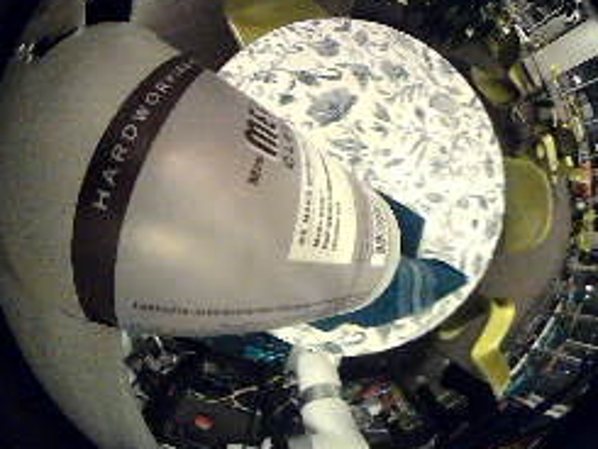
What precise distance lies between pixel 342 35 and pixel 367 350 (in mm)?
845

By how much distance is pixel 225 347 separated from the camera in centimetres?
45.9

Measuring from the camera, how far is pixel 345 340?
40.5 centimetres

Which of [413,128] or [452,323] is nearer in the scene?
[413,128]

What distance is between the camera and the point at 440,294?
0.28 metres

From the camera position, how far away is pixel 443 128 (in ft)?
1.20

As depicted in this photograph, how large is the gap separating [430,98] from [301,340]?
2.364 feet

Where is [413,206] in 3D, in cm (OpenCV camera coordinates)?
(26.9, -3.6, 38.2)

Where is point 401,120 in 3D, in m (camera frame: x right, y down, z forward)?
(0.255, -0.252, 0.367)

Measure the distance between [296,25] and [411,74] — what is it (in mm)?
362

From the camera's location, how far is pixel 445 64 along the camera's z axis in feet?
1.13

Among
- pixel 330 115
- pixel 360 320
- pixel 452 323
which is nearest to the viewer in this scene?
pixel 360 320

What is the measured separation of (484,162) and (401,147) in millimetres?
324

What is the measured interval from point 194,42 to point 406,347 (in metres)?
3.43

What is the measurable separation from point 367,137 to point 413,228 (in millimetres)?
230

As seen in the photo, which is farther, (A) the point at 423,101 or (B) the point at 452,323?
(B) the point at 452,323

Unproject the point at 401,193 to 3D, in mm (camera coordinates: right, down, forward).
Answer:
(234, -64, 377)

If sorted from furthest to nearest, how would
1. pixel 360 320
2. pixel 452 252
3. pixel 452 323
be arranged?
pixel 452 323 > pixel 452 252 > pixel 360 320

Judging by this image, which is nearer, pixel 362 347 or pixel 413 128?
pixel 413 128

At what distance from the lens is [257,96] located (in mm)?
338

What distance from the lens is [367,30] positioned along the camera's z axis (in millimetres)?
326

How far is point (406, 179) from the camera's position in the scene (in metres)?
0.38

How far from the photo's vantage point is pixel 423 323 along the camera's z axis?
0.41 meters
